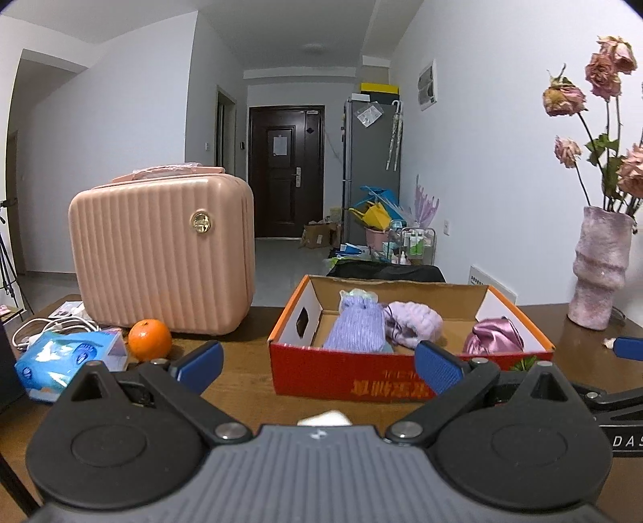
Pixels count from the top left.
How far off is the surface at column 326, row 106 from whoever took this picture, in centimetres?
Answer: Estimated at 416.9 centimetres.
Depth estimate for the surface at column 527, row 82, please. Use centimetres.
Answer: About 78.1 centimetres.
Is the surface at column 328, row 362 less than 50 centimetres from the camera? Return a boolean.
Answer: True
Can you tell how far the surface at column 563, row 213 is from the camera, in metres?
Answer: It's 0.736 metres away.
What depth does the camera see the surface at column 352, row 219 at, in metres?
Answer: It's roughly 2.938 metres from the lens.
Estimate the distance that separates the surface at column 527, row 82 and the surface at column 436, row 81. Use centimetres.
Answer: About 106.1 centimetres.
